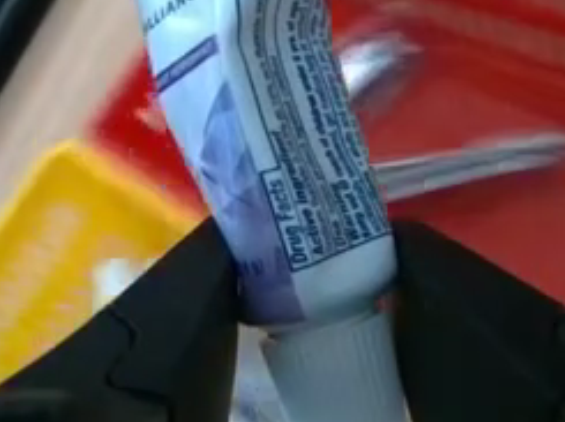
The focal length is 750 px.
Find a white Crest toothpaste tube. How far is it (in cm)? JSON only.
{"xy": [245, 51], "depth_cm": 9.0}
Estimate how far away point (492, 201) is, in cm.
22.3
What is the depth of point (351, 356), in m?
0.09
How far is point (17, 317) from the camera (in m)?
0.25
